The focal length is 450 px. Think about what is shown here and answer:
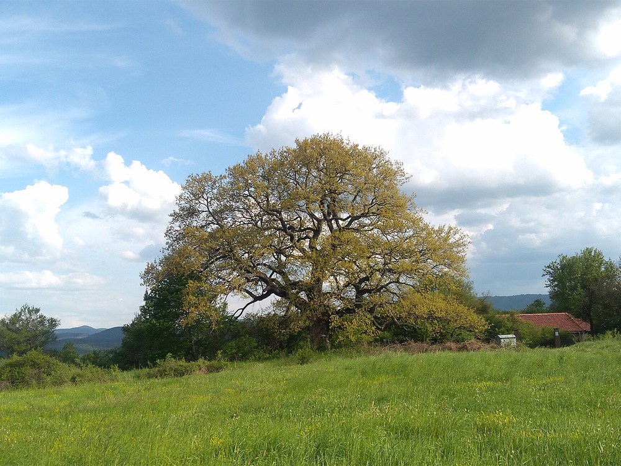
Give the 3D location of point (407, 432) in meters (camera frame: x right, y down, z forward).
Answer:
(1.40, 2.88, 6.43)

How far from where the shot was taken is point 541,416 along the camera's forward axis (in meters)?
7.02

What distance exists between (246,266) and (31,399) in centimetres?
1371

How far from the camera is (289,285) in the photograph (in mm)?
27438

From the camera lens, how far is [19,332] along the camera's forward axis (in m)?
71.7

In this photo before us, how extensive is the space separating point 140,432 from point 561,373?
34.5 feet

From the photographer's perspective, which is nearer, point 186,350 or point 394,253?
point 394,253

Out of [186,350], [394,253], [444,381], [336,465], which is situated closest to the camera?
[336,465]

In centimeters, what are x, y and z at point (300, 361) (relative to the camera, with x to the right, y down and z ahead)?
(-51, 641, 2216)

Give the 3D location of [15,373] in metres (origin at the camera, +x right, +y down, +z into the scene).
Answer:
(-15.28, 7.29, 23.09)

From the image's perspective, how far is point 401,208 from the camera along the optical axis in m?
27.9

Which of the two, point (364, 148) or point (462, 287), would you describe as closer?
point (364, 148)

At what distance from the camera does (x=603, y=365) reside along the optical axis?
13195mm

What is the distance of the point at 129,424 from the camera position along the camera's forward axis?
767 centimetres

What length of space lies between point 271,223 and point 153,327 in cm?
1256

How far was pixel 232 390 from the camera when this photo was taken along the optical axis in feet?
41.0

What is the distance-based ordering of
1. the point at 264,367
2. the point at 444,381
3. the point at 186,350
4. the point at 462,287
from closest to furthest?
the point at 444,381 < the point at 264,367 < the point at 186,350 < the point at 462,287

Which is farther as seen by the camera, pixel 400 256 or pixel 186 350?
pixel 186 350

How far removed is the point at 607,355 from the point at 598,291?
36845mm

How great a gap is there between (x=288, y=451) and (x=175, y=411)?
427 centimetres

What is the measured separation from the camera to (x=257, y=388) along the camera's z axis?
40.9ft

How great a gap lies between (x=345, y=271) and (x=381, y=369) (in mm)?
11823

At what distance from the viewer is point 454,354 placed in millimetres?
17531
